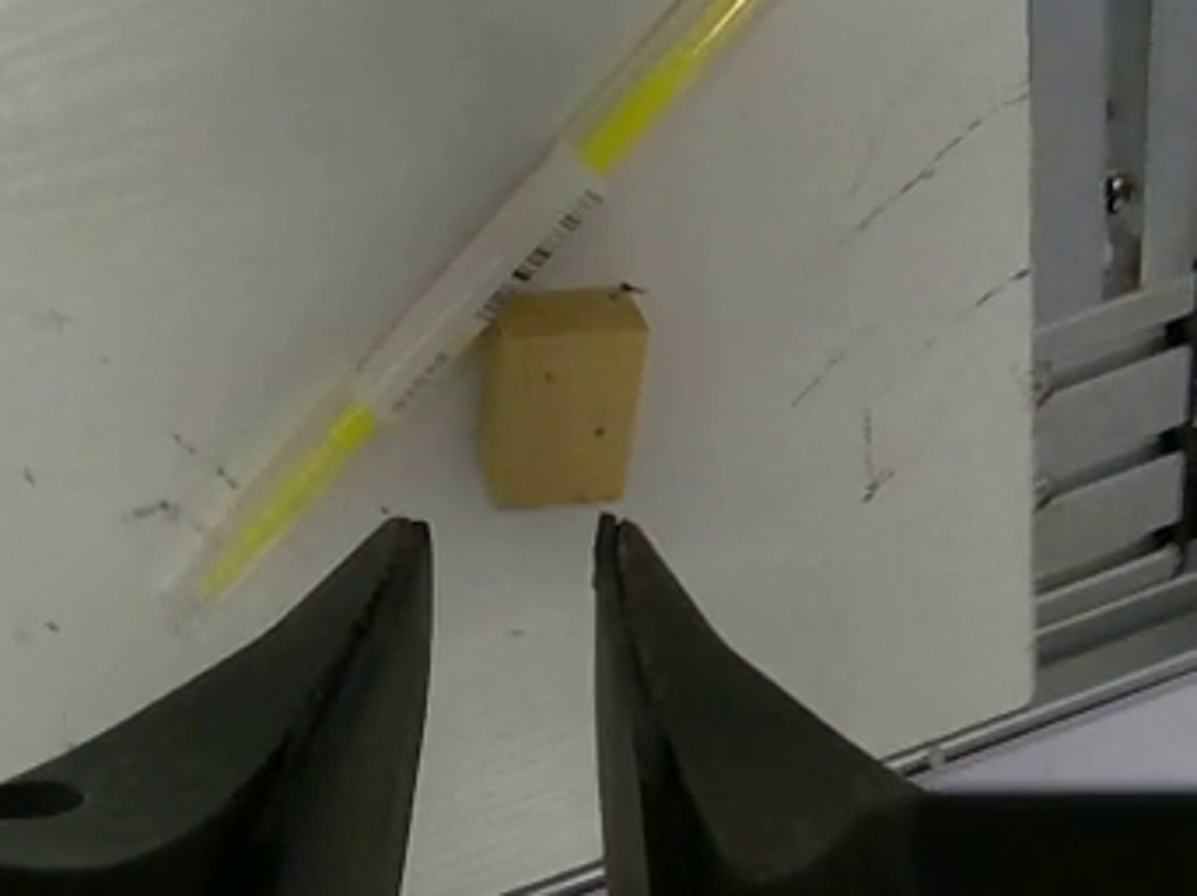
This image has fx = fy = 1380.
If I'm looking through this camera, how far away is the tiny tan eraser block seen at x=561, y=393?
0.205 meters.
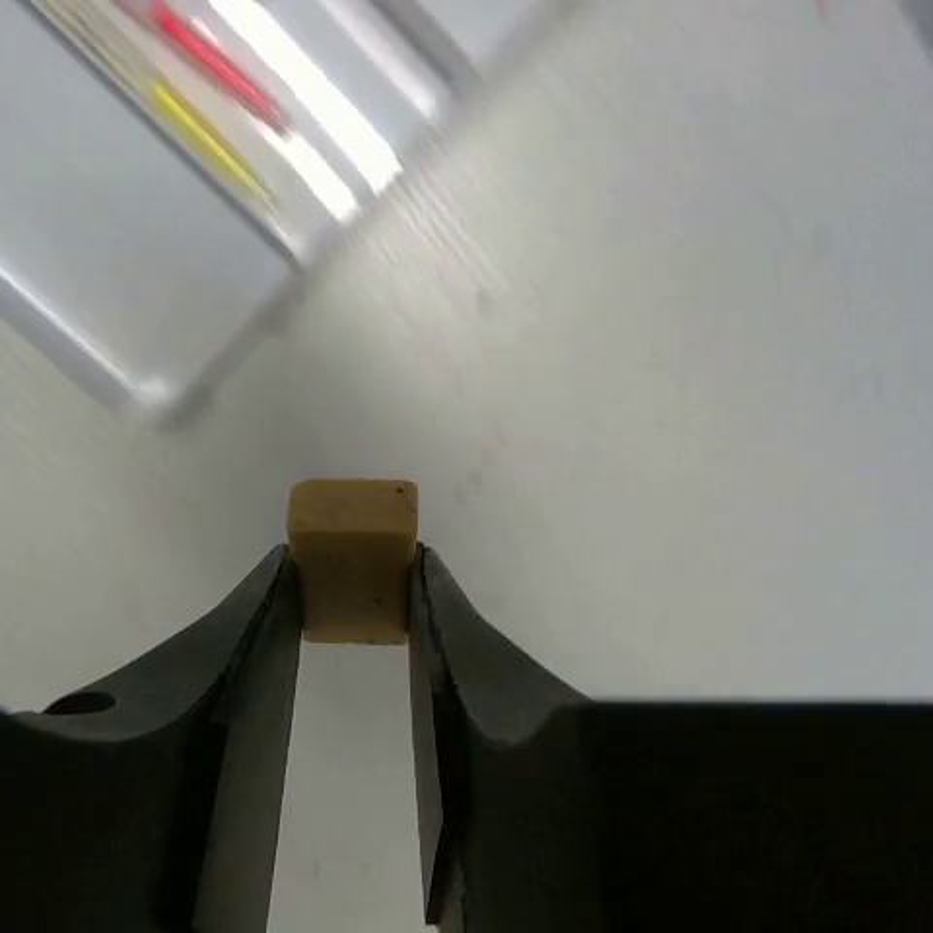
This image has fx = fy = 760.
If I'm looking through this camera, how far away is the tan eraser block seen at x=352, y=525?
0.130 meters.
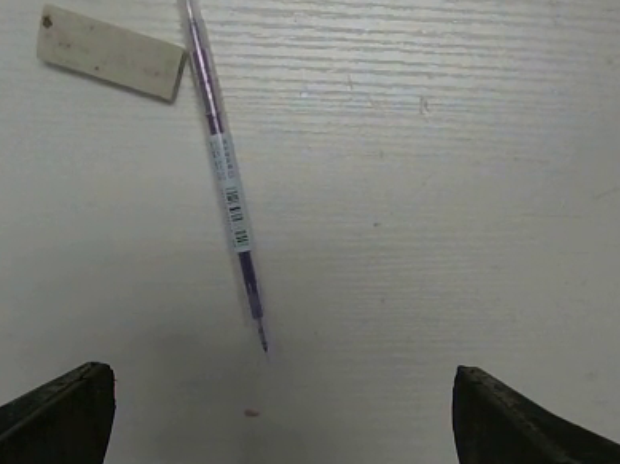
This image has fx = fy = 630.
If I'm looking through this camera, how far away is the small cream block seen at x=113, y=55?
0.237 meters.
